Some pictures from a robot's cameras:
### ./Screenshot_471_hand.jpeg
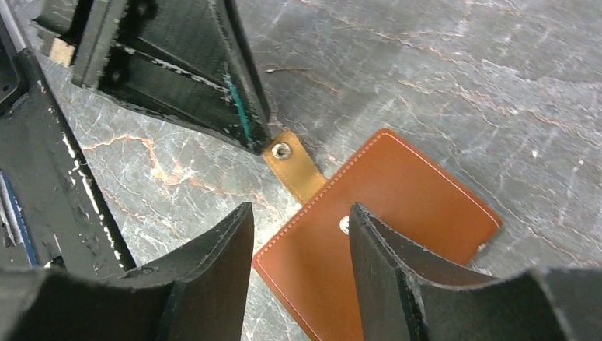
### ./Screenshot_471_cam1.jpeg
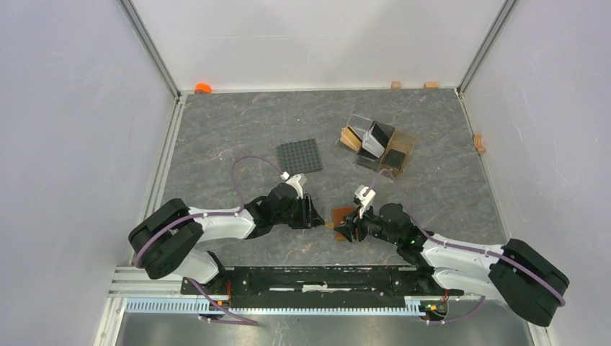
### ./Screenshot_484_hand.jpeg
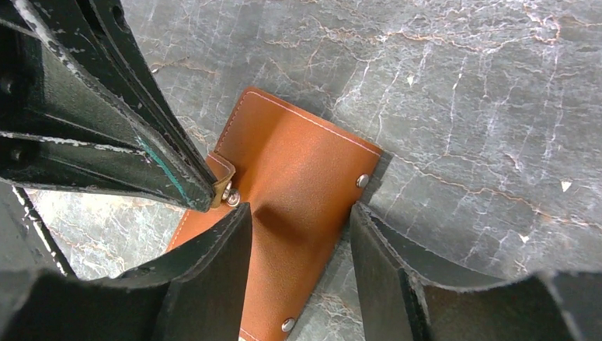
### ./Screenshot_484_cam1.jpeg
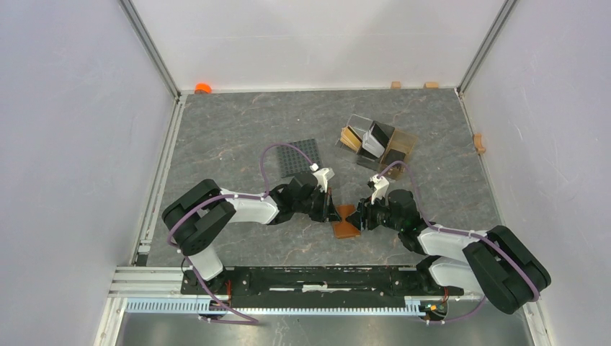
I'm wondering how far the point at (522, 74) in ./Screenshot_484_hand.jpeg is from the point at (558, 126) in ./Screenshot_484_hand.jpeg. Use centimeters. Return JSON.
{"estimate_cm": 2.4}

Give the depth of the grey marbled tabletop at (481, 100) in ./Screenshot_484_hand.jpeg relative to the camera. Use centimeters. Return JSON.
{"estimate_cm": 13.6}

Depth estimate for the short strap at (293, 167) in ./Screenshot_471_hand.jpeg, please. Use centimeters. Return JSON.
{"estimate_cm": 18.7}

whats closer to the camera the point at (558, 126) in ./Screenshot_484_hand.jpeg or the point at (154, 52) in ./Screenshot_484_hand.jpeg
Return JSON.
{"estimate": "point at (558, 126) in ./Screenshot_484_hand.jpeg"}

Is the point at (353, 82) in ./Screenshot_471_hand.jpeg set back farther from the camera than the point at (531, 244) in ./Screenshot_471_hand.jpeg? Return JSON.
{"estimate": true}

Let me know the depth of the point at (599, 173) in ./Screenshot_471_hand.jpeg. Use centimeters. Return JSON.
{"estimate_cm": 16.3}

